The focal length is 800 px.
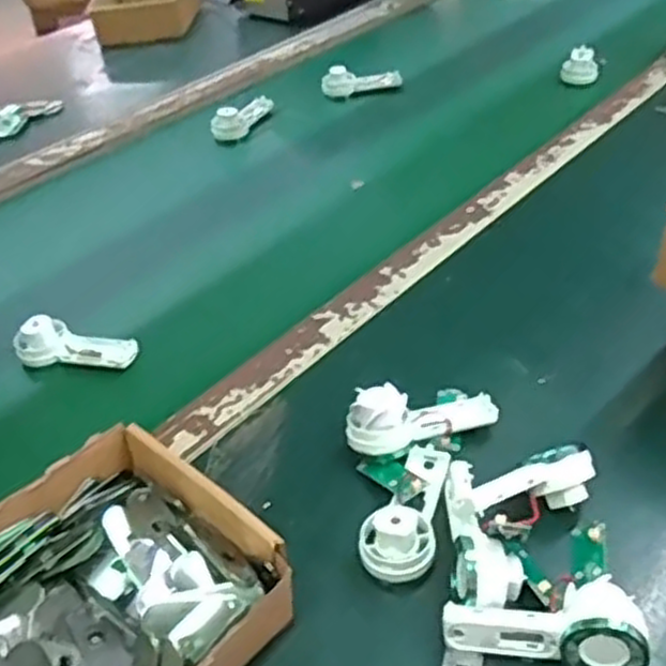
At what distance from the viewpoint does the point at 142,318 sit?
694mm

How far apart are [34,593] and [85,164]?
53.8 centimetres

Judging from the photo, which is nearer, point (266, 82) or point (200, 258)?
point (200, 258)

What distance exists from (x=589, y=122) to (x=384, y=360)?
1.418 feet

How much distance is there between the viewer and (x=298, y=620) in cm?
41.4

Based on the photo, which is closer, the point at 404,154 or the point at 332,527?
the point at 332,527

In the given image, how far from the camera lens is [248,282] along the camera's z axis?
0.807 metres

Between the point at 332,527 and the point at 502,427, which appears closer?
the point at 332,527

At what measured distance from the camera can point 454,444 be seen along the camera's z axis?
490 mm

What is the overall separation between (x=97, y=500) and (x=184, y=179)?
1.511 ft

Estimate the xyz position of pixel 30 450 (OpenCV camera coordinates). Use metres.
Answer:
(-0.222, 0.086, 0.590)

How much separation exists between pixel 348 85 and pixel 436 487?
618mm

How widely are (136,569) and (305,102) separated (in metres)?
0.660

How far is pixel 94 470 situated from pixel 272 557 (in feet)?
0.416

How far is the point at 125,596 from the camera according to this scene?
409 mm

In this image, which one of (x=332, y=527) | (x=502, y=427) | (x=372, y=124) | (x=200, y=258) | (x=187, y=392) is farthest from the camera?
(x=372, y=124)

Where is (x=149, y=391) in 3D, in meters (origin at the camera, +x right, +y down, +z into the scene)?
(-0.151, 0.048, 0.659)

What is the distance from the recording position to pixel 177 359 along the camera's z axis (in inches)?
27.54

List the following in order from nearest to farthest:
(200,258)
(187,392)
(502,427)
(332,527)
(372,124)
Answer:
(332,527)
(502,427)
(187,392)
(200,258)
(372,124)

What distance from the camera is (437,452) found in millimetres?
483

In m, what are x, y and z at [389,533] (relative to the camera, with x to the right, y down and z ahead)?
(0.029, 0.105, 0.416)

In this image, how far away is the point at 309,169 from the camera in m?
0.908

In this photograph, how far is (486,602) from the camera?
1.258ft
